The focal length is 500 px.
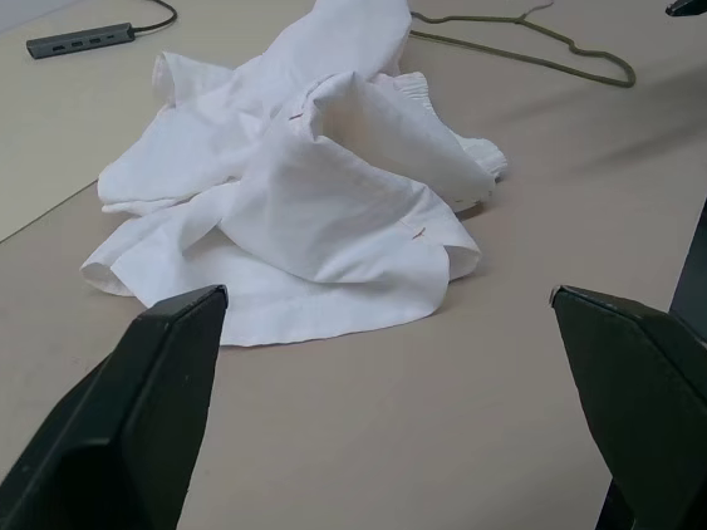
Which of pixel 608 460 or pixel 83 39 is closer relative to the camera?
pixel 608 460

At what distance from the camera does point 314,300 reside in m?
0.282

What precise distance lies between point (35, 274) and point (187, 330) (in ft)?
0.990

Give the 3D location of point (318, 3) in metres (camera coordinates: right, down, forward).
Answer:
(-0.029, -0.216, 0.409)

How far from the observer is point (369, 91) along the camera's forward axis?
24.7 cm

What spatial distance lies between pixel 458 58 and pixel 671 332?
46.8 centimetres

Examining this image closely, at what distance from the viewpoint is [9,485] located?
0.055 meters

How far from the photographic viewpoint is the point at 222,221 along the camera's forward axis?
285 mm

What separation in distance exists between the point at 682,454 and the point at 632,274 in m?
0.253

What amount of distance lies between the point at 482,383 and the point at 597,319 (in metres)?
0.166

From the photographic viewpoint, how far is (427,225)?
11.23 inches

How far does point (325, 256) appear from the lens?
0.286 metres

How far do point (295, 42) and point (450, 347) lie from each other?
0.277m

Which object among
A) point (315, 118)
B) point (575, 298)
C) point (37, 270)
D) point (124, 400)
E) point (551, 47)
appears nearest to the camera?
point (124, 400)

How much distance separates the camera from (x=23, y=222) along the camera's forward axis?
355 millimetres

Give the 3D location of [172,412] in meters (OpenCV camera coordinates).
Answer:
(-0.026, 0.021, 0.070)

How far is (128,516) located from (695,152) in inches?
16.63

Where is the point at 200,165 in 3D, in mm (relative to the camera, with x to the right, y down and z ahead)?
(-107, -69, 342)

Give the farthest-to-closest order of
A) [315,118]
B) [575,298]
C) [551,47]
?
[551,47] > [315,118] > [575,298]

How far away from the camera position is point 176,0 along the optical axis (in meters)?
0.679

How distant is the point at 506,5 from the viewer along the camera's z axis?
22.51 inches

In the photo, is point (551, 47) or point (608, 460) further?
point (551, 47)

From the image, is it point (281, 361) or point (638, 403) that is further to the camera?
point (281, 361)
